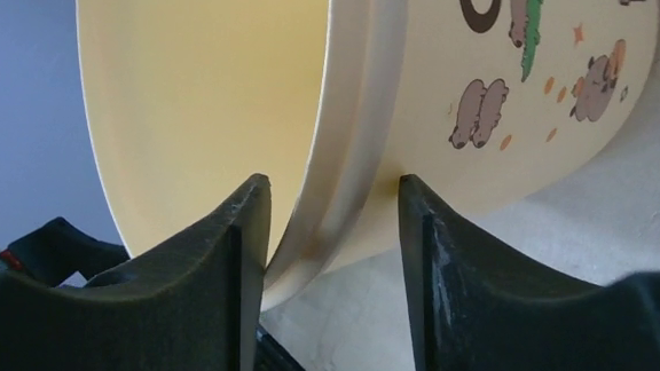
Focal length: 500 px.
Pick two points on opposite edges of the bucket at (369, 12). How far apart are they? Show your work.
True span ~ 28.9 cm
Opposite edges: (83, 78), (645, 78)
Span in the image = 645 - 83 = 562 px
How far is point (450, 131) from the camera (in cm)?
14.4
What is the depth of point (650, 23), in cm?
24.5
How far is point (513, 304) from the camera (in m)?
0.05
